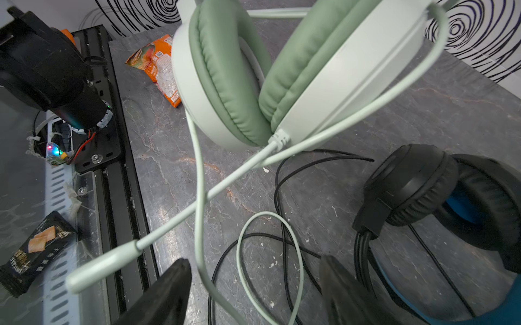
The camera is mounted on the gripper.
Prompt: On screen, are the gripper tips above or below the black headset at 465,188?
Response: below

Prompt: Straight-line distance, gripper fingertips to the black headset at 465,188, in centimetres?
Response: 25.3

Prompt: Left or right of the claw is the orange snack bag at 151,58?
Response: left

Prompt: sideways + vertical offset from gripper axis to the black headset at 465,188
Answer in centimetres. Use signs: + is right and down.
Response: (23.1, 2.6)

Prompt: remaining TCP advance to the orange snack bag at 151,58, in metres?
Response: 0.340

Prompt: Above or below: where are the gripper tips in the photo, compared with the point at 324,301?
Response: above

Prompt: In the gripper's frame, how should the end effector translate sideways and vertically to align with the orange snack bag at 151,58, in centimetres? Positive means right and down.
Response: (-19.6, -9.7)

